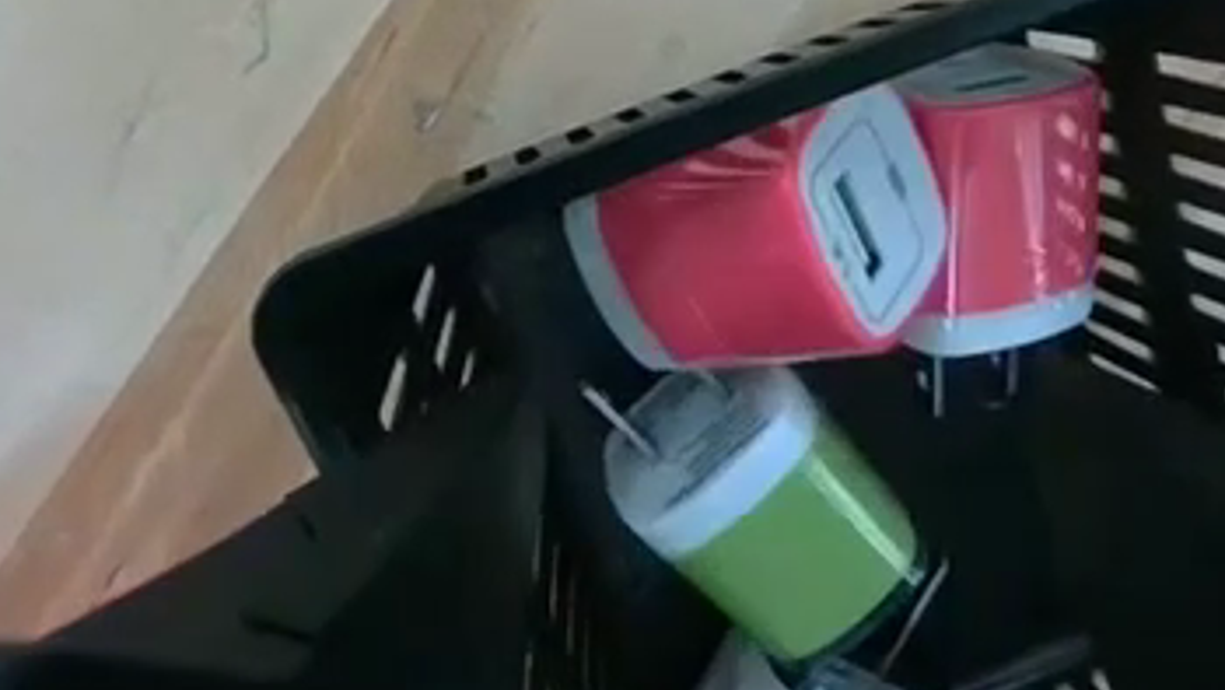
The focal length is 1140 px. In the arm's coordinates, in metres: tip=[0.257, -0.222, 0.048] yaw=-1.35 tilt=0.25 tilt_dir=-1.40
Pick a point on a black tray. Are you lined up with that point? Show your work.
Black tray: pixel (1212, 19)
Where the gripper would land: (735, 301)
Offset right in the picture ≈ 0.056 m
Offset up in the picture ≈ 0.030 m
Picture right, in the arm's axes = (cos(yaw), sin(yaw)) = (cos(-1.35), sin(-1.35)) = (0.219, -0.976)
Picture up, in the arm's axes = (-sin(yaw), cos(yaw)) = (0.976, 0.219)
Move = offset right · picture right + offset up · picture up = 0.056 · (0.219, -0.976) + 0.030 · (0.976, 0.219) = (0.042, -0.048) m
Target = tip + move = (0.257, -0.222) + (0.042, -0.048) = (0.299, -0.270) m
Distance to move = √(0.042² + (-0.048)²) = 0.064 m
Lined up (within 0.02 m)? 0.064 ≥ 0.02, so no
